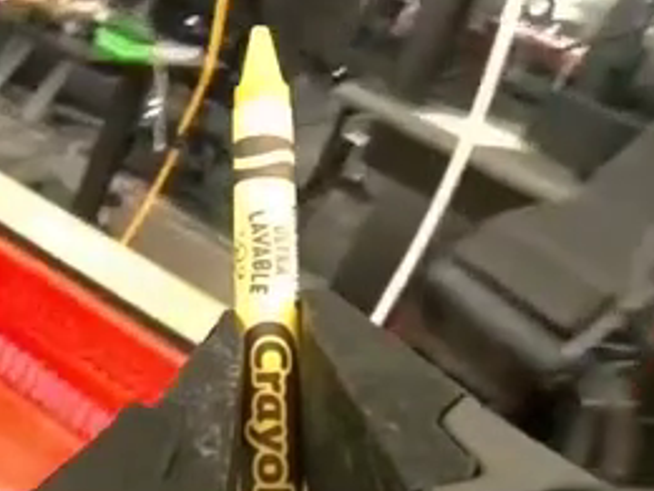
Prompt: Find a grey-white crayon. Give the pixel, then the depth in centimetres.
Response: I can't spot any grey-white crayon.

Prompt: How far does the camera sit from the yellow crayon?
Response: Roughly 9.1 centimetres.

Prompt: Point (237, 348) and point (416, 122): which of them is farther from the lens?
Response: Point (416, 122).

